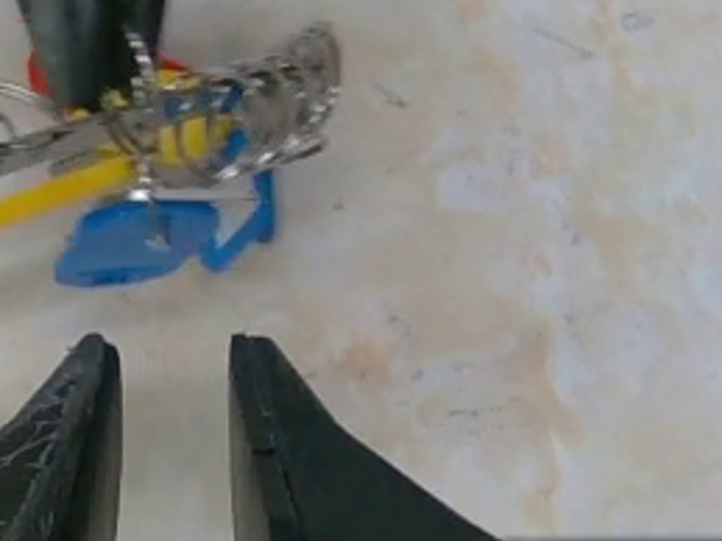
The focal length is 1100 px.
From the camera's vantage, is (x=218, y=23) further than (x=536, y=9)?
No

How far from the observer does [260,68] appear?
0.609ft

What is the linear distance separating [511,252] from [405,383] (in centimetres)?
4.7

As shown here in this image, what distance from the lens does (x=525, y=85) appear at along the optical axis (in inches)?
12.20

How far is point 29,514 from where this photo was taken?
3.38 inches

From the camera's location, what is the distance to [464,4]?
0.306 metres

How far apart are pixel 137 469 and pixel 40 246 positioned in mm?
59

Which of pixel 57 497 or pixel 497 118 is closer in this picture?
pixel 57 497

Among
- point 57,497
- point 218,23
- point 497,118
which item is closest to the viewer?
point 57,497

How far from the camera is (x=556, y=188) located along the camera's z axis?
0.310 meters

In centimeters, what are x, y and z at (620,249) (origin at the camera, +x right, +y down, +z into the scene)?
(7.1, -0.6, 31.5)

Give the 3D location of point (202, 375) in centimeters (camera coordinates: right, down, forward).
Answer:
(-3.9, 2.6, 26.9)

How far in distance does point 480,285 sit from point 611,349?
4.2 cm

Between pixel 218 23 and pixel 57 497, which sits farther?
pixel 218 23

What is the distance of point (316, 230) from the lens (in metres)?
0.283

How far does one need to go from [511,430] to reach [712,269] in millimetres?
78

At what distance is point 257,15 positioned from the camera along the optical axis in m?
0.283

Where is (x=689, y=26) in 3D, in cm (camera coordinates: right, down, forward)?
(9.5, -7.2, 33.2)

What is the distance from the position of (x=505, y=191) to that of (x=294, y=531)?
9.04 inches

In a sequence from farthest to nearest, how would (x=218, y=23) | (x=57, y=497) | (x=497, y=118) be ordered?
(x=497, y=118)
(x=218, y=23)
(x=57, y=497)

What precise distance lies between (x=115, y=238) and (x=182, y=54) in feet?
0.417

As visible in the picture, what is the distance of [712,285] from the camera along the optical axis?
12.77 inches

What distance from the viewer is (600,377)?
30.9cm
